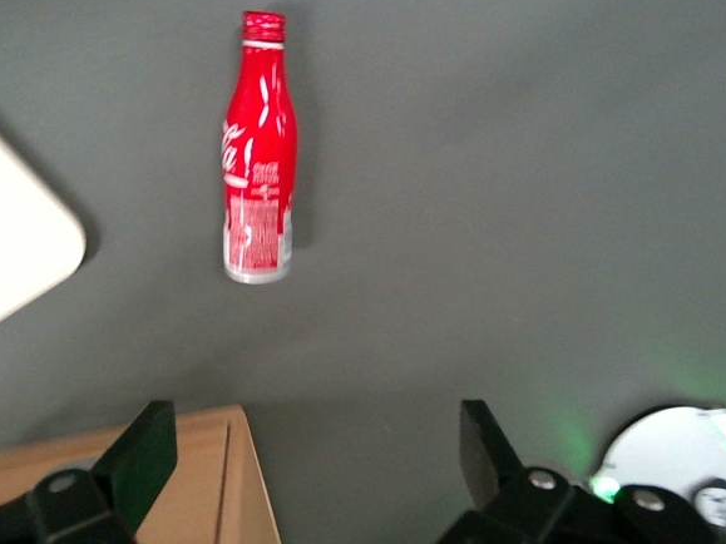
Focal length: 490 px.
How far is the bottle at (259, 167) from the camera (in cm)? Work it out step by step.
Actual size ≈ 18.3 cm
Edges: (259, 11), (259, 282)
Apparent size = 282 − 11 = 271 px
Depth = focal length × actual size ÷ apparent size = 490 × 18.3 ÷ 271 = 33.1 cm
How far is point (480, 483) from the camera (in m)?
0.117
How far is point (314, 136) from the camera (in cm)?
37.6
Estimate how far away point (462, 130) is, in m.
0.393
